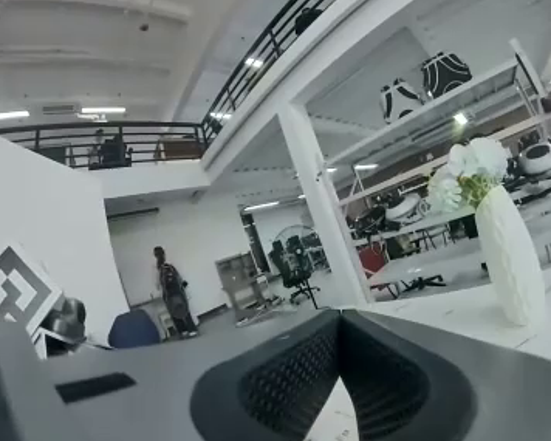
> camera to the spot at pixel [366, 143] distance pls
approx. 1.81m
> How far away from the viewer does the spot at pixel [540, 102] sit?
approx. 0.68m
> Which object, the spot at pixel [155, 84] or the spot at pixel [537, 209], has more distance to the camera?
the spot at pixel [155, 84]
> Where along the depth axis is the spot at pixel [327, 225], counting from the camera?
approx. 2.22m
